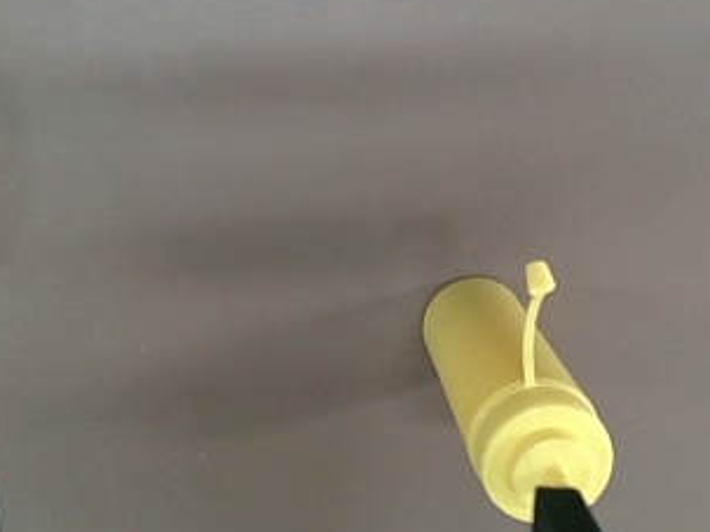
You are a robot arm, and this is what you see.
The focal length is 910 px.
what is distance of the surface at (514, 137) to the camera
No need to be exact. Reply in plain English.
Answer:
Looking through the camera, the surface at (514, 137) is about 54 cm away.
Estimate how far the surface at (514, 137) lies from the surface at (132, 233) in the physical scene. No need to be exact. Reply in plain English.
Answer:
The distance separating the surface at (132, 233) and the surface at (514, 137) is roughly 23 cm.
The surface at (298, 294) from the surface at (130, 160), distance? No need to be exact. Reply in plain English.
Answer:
The estimated distance from the surface at (130, 160) to the surface at (298, 294) is 13 cm.
